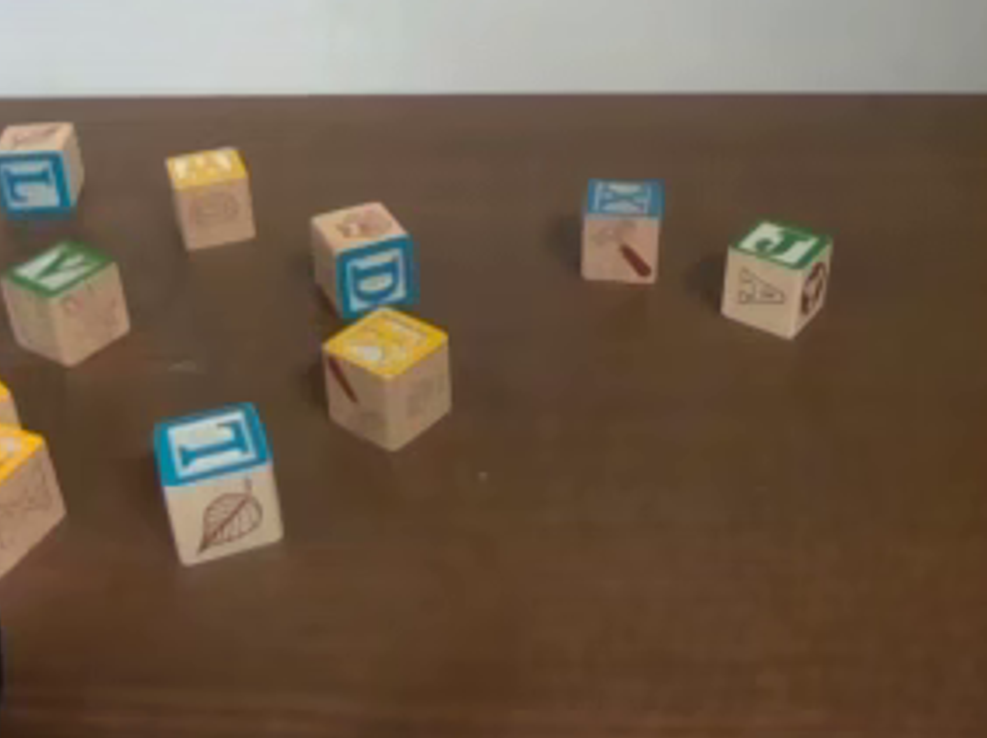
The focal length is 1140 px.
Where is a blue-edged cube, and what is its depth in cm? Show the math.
Location: (36, 148)
Endpoints: (34, 127), (40, 215)
Span in the image = √((40 − 34)² + (215 − 127)²) = 88 px
Real span ≈ 3.9 cm
Depth = focal length × real span ÷ span in the image = 1140 × 3.9 ÷ 88 = 50.5 cm
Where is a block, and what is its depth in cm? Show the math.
Location: (218, 463)
Endpoints: (203, 413), (234, 553)
Span in the image = √((234 − 203)² + (553 − 413)²) = 143 px
Real span ≈ 4.1 cm
Depth = focal length × real span ÷ span in the image = 1140 × 4.1 ÷ 143 = 32.7 cm
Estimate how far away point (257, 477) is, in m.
0.324
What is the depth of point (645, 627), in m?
0.308
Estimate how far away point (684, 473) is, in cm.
36.1
